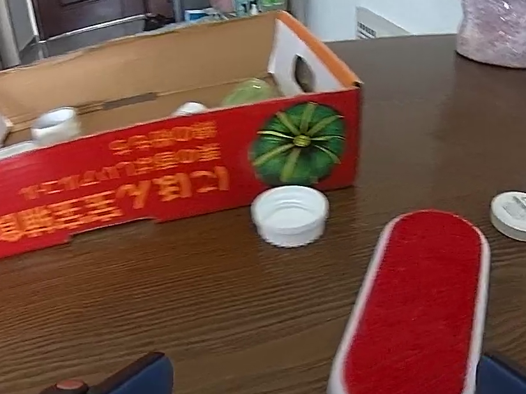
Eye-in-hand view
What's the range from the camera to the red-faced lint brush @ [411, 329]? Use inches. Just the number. 7.3
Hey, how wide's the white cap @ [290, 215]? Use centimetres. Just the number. 4.2
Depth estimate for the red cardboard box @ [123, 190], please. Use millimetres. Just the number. 258
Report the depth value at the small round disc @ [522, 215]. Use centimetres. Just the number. 27.0
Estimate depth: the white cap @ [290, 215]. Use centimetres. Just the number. 26.2
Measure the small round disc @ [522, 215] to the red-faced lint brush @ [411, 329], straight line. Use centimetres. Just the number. 13.0
